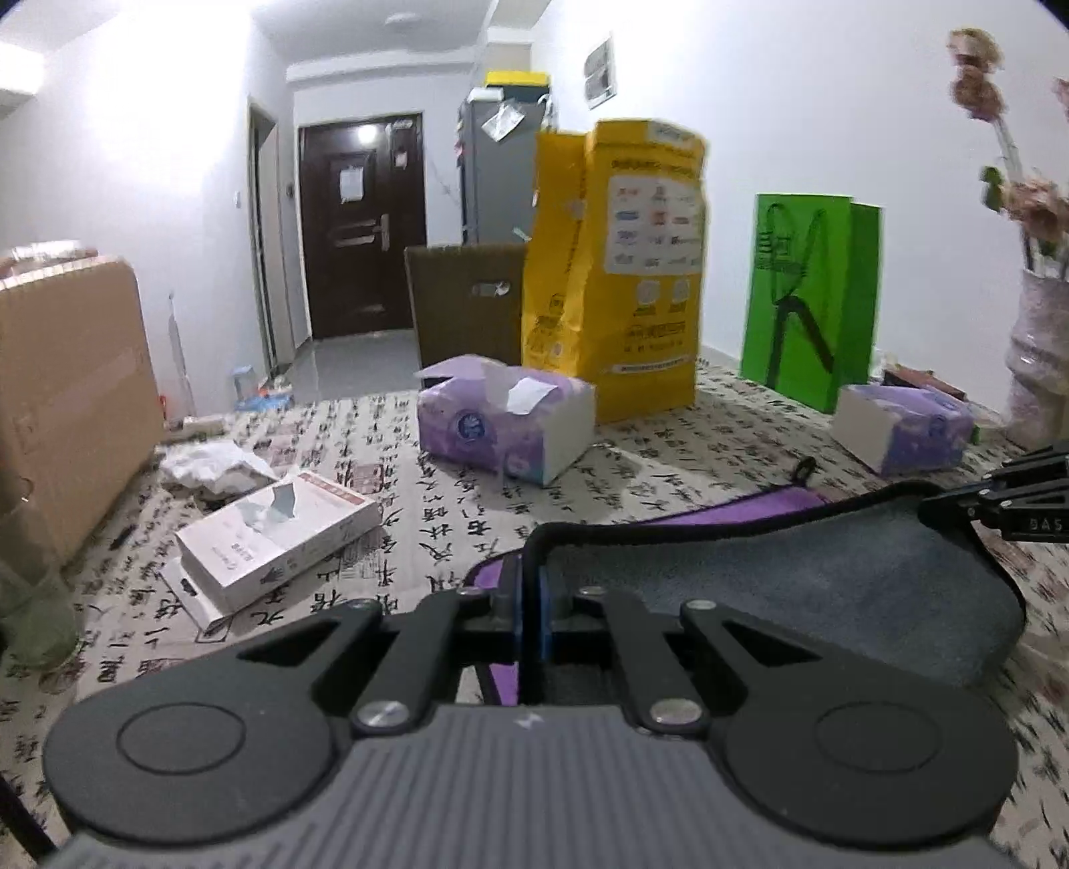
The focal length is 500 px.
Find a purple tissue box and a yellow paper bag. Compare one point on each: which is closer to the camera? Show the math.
Purple tissue box: at (521, 420), depth ≈ 38.3 cm
Yellow paper bag: at (618, 236), depth ≈ 42.3 cm
Depths: 38.3 < 42.3
Answer: purple tissue box
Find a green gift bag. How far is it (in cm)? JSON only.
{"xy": [814, 285], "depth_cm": 52.7}
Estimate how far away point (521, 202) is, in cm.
278.5
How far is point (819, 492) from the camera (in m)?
0.378
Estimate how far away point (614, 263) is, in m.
0.432
